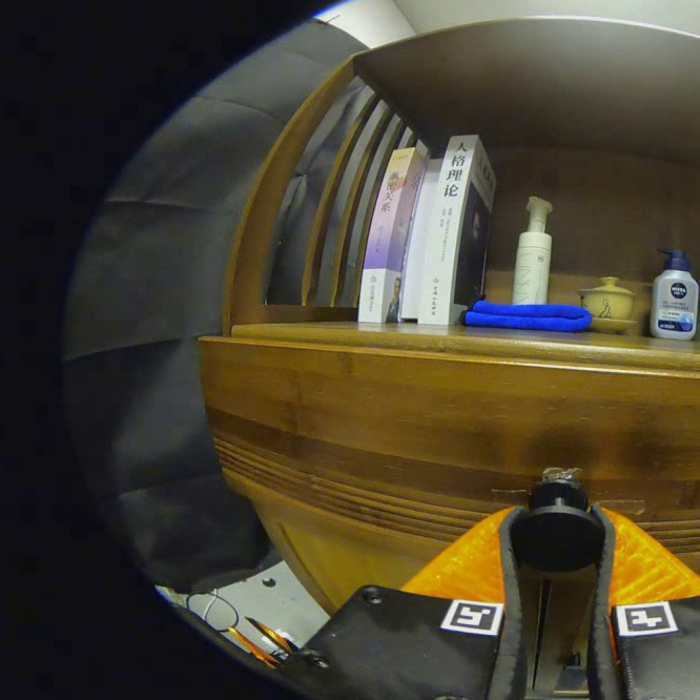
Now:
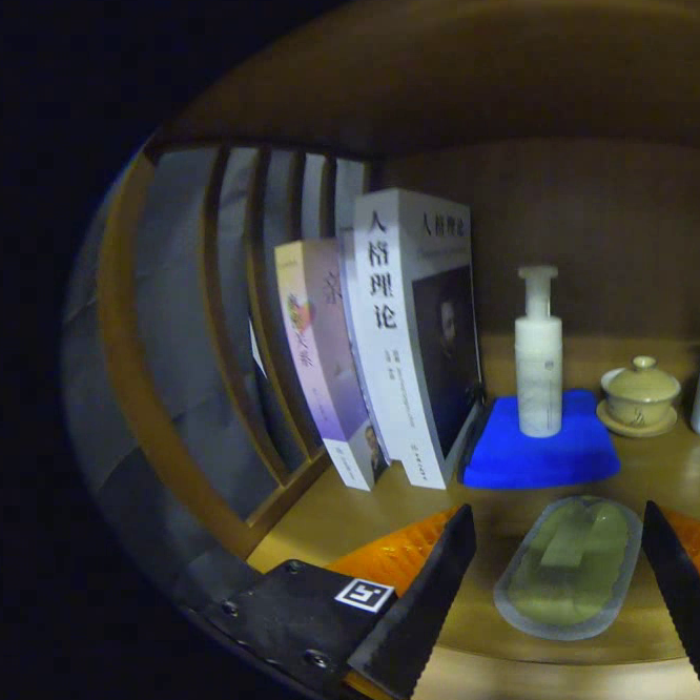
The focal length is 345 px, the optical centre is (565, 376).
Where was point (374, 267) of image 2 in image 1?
[453, 166]
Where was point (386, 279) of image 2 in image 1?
[459, 172]
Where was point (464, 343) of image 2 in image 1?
[479, 251]
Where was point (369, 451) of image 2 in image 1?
[391, 296]
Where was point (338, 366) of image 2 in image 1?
[402, 221]
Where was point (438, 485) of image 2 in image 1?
[442, 321]
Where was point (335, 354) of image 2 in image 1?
[404, 212]
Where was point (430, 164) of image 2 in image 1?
hidden
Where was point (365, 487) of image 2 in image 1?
[376, 321]
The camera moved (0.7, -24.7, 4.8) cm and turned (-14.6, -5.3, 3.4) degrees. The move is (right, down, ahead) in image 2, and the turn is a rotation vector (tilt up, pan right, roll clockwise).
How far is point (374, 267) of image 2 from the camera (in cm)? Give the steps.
In image 1: (453, 166)
Lens distortion: too large to triangulate
Depth ≈ 18.7 cm
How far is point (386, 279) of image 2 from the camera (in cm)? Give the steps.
In image 1: (459, 172)
Lens distortion: too large to triangulate
Depth ≈ 19.1 cm
